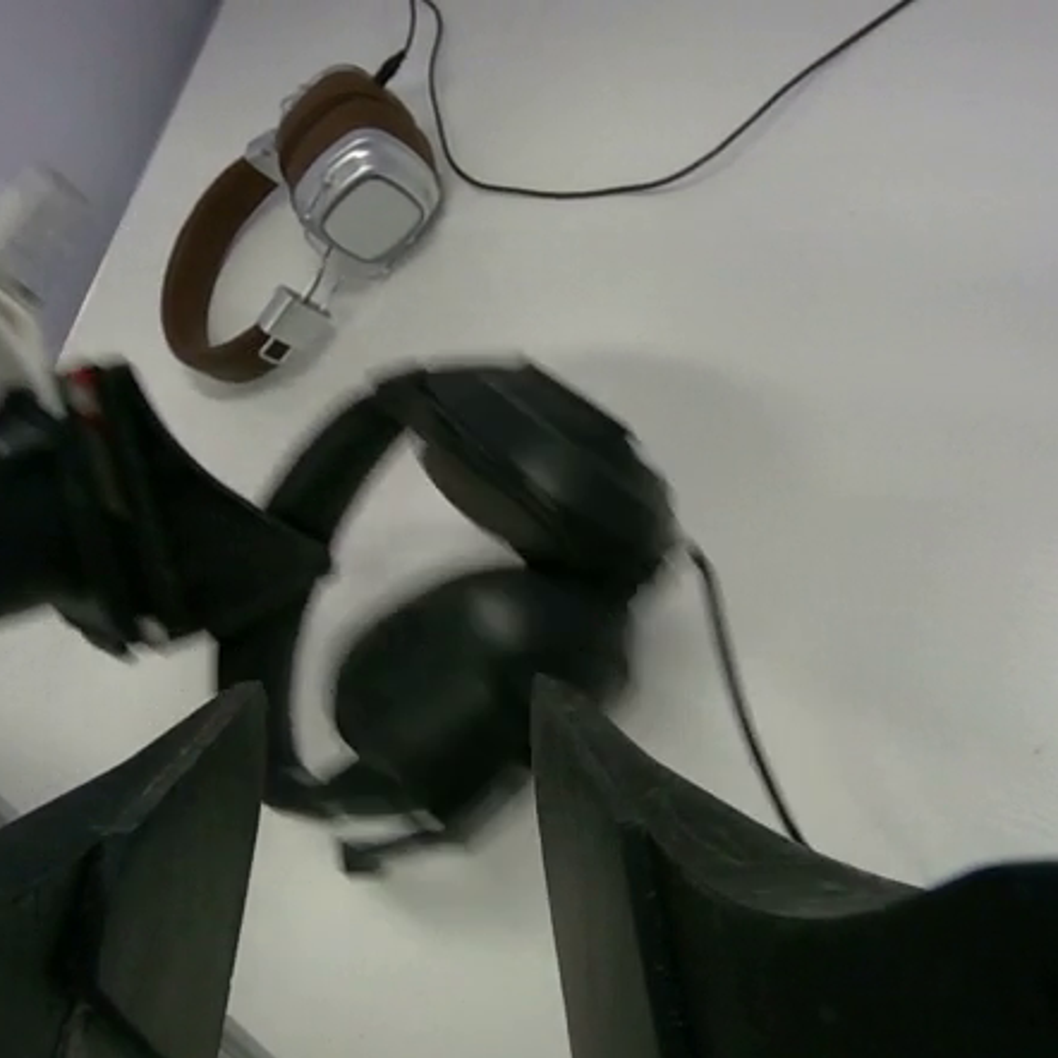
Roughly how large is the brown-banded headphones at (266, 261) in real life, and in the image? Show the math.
True size: about 19.4 cm
Opposite edges: (177, 357), (408, 111)
Apparent size = sqrt((408 - 177)^2 + (357 - 111)^2) = 337 px
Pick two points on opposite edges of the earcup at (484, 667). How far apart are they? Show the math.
True size: about 7.9 cm
Opposite edges: (364, 762), (584, 589)
Apparent size = sqrt((584 - 364)^2 + (762 - 589)^2) = 280 px
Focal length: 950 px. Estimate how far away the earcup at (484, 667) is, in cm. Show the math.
Depth = focal length * true size / apparent size = 950 * 7.9 / 280 = 26.8 cm
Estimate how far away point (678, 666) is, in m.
0.359
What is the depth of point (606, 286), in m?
0.433
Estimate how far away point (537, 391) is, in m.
0.295
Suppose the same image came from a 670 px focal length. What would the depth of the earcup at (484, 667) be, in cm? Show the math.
Depth = focal length * true size / apparent size = 670 * 7.9 / 280 = 18.9 cm
